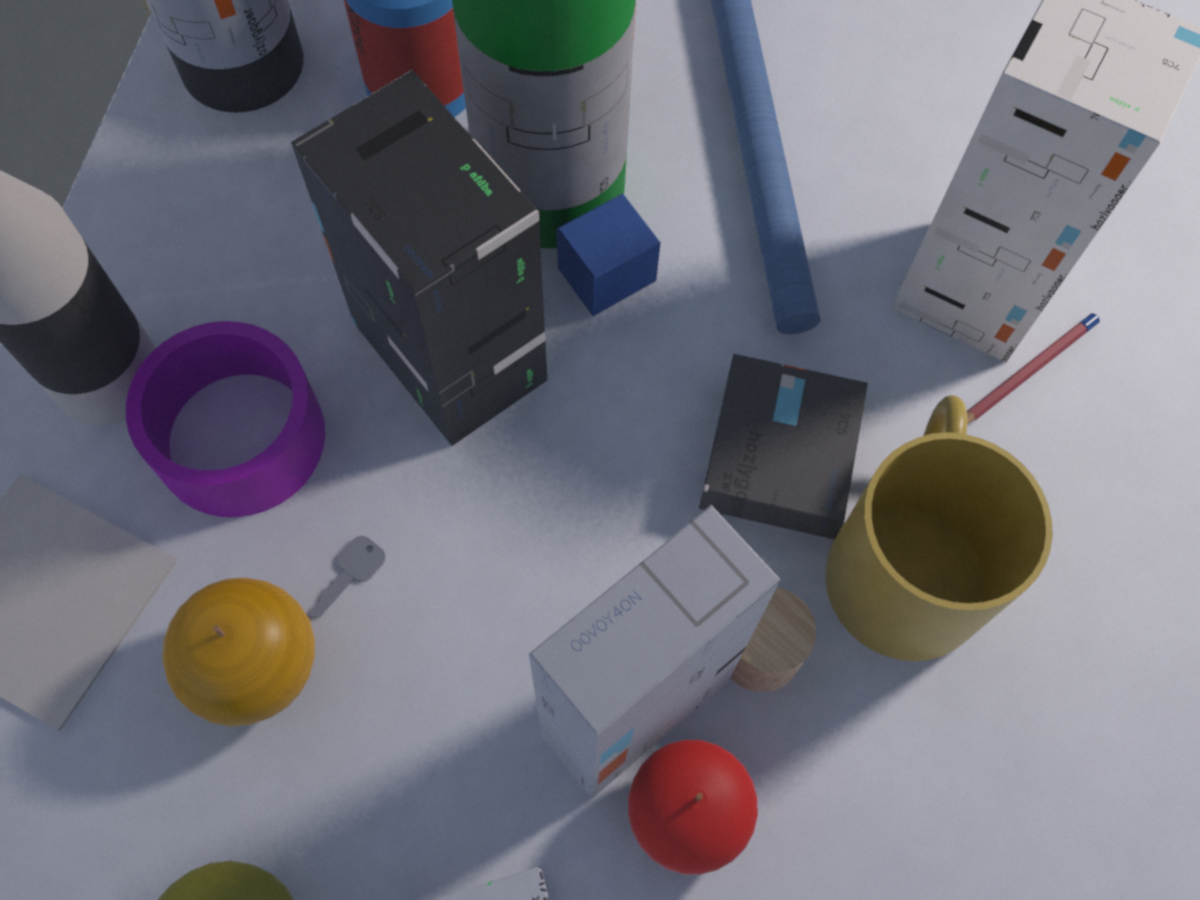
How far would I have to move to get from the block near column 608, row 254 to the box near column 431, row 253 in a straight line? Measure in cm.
16.6 centimetres

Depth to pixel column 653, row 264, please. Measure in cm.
69.7 centimetres

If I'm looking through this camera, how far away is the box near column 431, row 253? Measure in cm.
52.8 centimetres

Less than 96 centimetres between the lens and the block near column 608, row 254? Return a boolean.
true

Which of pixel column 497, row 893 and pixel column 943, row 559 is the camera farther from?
pixel column 943, row 559

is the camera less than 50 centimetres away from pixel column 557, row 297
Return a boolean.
false

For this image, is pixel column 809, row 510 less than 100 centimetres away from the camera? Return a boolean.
true

